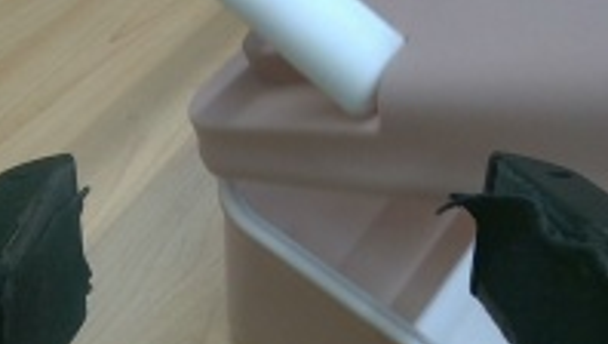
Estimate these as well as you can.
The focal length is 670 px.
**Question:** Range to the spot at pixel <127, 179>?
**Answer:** about 0.348 m

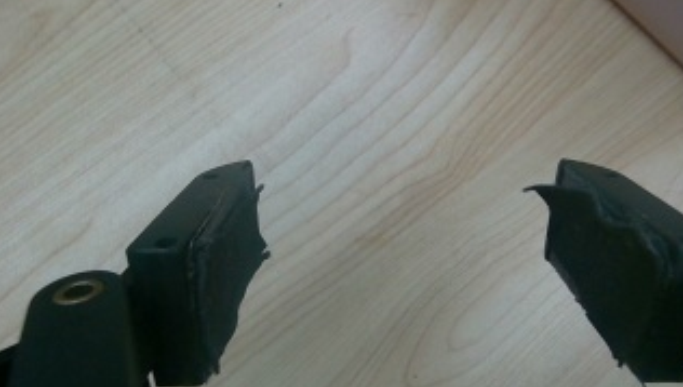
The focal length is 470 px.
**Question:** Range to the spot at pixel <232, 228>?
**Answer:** about 0.089 m

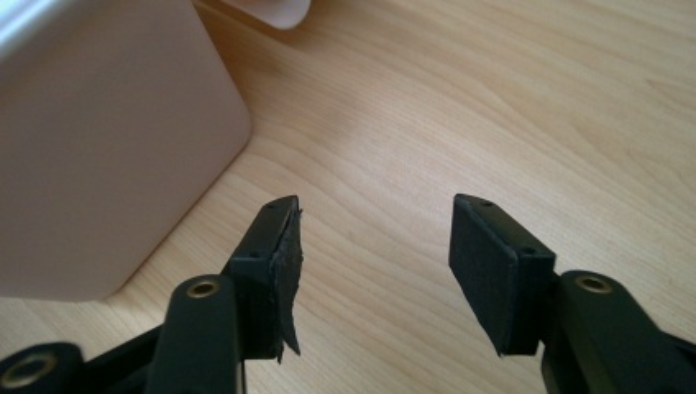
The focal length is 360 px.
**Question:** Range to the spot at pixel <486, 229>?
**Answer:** about 0.081 m

